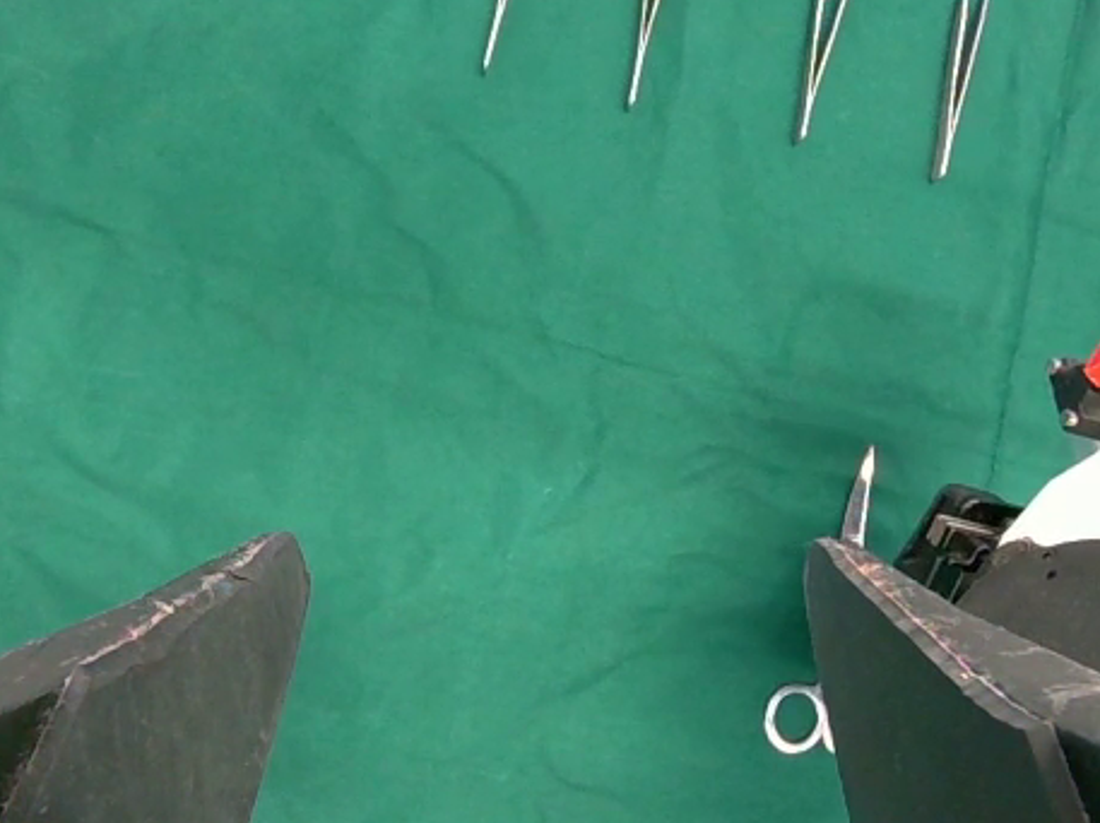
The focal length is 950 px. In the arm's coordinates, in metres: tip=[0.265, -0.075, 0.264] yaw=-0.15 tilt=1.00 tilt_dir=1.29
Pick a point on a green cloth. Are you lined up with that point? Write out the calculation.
Green cloth: pixel (210, 253)
Going straight down, the gripper lands at: (464, 555)
Gap right in the picture ≈ -0.106 m
Gap up in the picture ≈ 0.123 m
Picture right, in the arm's axes = (cos(yaw), sin(yaw)) = (cos(-0.15), sin(-0.15)) = (0.989, -0.149)
Picture up, in the arm's axes = (-sin(yaw), cos(yaw)) = (0.149, 0.989)
Move = gap right × picture right + gap up × picture up = -0.106 × (0.989, -0.149) + 0.123 × (0.149, 0.989) = (-0.087, 0.137) m
Target = tip + move = (0.265, -0.075) + (-0.087, 0.137) = (0.178, 0.062) m
Distance to move = √((-0.087)² + 0.137²) = 0.162 m
Lined up (within 0.02 m)? 0.162 ≥ 0.02, so no
